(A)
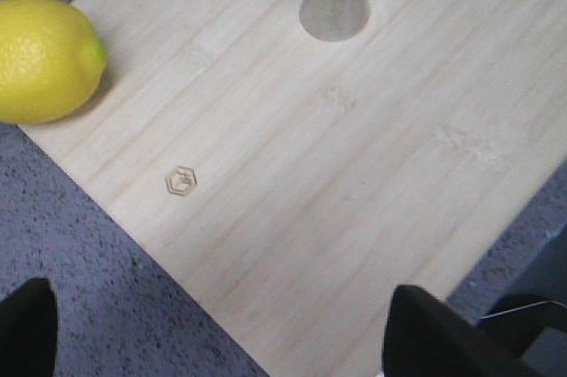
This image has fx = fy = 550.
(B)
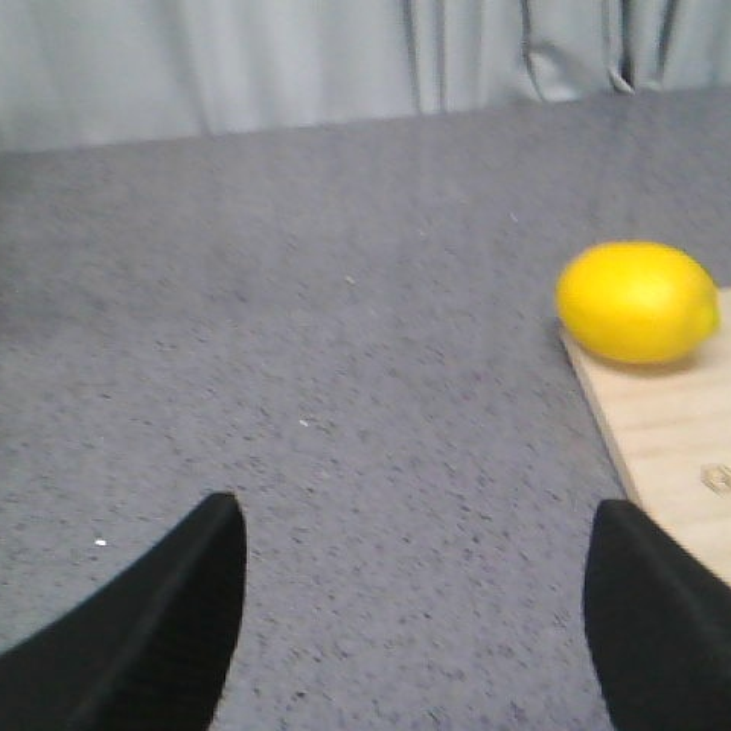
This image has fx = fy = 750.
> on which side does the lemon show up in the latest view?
right
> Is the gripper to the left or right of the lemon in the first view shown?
right
